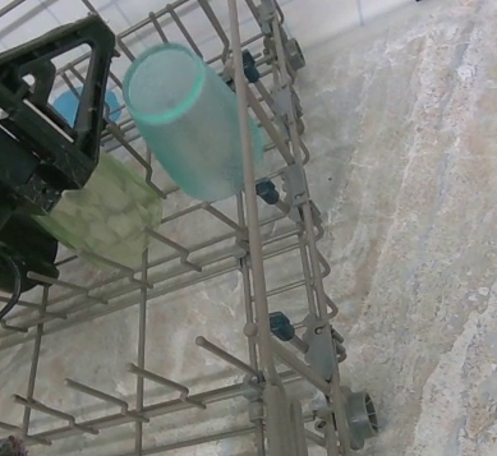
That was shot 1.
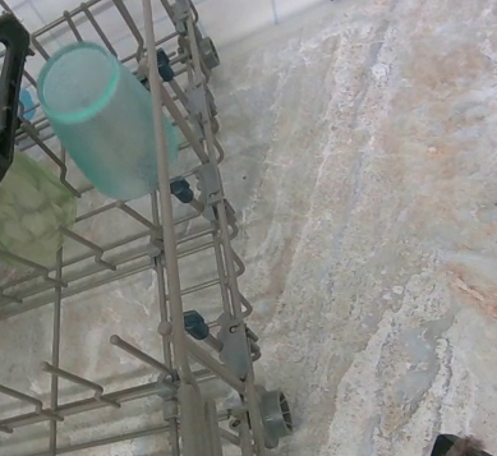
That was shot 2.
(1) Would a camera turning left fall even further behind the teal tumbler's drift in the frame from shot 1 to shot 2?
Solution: no
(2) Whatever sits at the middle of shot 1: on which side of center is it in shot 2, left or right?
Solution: left
